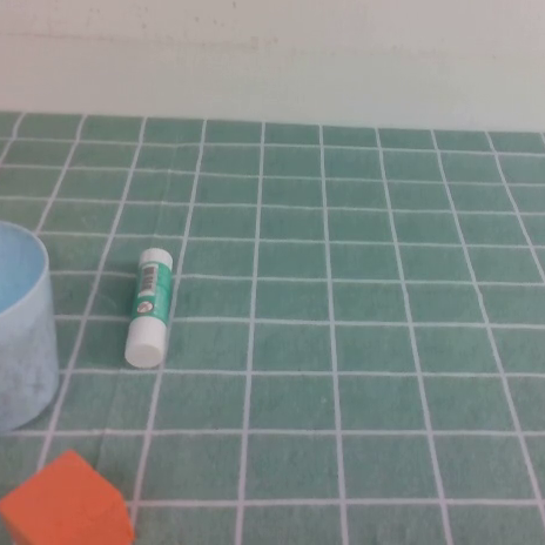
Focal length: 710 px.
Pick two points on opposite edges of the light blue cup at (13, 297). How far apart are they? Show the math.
Physical span ≈ 10.0 cm
Endpoints: (13, 224), (13, 429)
Span in pixels = 429 − 224 = 205 px
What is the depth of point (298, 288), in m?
0.452
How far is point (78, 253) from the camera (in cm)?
46.0
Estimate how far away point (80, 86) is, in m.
0.583
